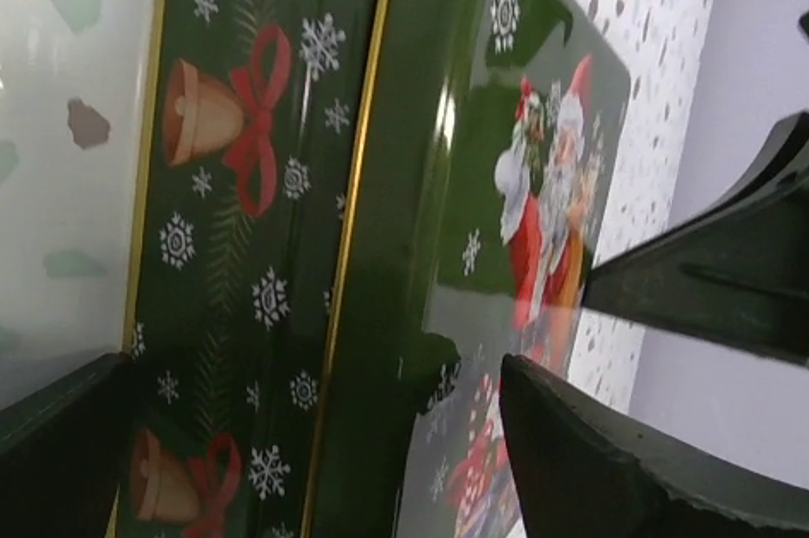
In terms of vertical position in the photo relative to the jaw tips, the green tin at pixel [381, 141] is further up.
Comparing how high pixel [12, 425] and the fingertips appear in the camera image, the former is lower.
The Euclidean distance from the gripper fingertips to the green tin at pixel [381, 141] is 60 millimetres.
